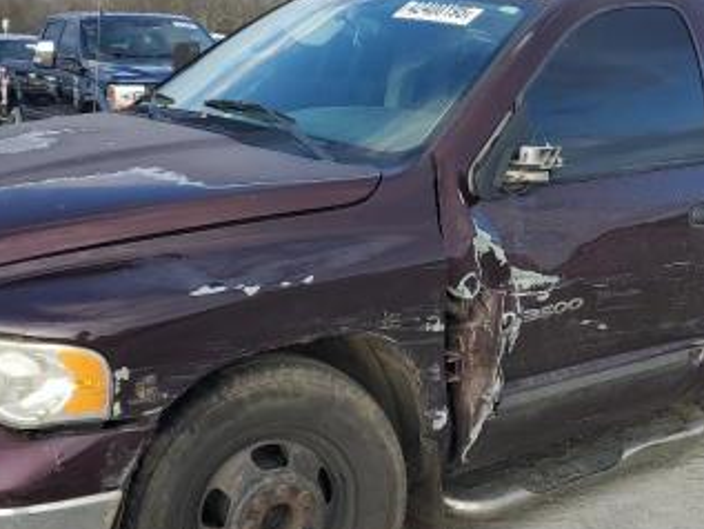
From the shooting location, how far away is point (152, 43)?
13.0 metres

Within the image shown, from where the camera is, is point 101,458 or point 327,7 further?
point 327,7

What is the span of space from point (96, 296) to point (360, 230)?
754mm

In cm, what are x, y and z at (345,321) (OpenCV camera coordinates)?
(-2, 15, 316)

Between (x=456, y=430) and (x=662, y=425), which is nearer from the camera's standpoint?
(x=456, y=430)

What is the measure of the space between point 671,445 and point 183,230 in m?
2.19

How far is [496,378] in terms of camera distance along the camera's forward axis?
11.7 ft

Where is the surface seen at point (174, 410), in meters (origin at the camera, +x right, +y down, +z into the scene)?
(-0.44, 0.36, 2.95)

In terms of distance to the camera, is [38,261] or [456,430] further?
[456,430]

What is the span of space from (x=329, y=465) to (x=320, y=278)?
52 centimetres

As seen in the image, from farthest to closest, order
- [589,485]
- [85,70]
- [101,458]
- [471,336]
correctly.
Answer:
1. [85,70]
2. [589,485]
3. [471,336]
4. [101,458]

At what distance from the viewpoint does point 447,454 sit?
3.57 metres

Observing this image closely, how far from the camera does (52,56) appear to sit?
37.7ft

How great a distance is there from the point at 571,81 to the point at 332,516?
1.57 m

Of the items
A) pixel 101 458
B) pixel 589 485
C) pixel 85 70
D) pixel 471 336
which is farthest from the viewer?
pixel 85 70

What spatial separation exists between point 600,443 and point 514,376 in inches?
37.6

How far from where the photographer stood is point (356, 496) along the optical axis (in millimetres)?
3276

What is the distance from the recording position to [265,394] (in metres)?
3.03

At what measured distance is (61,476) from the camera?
276 cm

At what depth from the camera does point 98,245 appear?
289 cm

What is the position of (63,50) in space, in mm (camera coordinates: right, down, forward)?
(-3157, -2341, 13329)

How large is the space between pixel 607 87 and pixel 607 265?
60 cm

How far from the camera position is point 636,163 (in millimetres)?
3911
